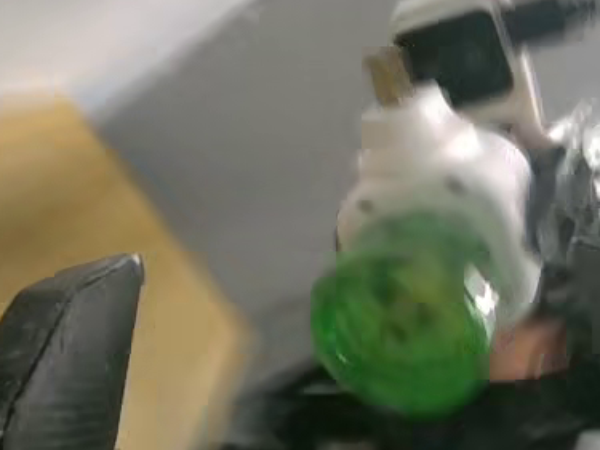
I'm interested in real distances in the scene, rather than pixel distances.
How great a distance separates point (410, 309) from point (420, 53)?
0.12 m

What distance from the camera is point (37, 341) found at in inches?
2.76

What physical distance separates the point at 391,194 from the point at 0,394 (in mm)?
126

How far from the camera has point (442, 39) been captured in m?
0.24

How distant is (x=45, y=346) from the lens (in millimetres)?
69

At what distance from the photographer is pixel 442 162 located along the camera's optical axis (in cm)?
17.4

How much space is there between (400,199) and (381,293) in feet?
0.10

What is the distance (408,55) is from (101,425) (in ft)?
0.65

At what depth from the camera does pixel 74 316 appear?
0.247 feet

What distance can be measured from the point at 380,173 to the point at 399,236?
0.03m

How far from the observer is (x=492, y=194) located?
16.9 centimetres

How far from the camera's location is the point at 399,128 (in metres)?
0.18

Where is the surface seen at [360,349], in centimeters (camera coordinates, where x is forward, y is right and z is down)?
(16.0, 1.5, 3.1)

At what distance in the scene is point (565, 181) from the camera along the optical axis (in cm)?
22.9

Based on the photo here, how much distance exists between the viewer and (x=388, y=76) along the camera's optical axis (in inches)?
7.98

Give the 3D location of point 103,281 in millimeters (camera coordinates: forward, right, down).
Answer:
(88, -27, 8)

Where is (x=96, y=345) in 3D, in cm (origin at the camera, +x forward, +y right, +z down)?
(8.2, -2.6, 1.5)
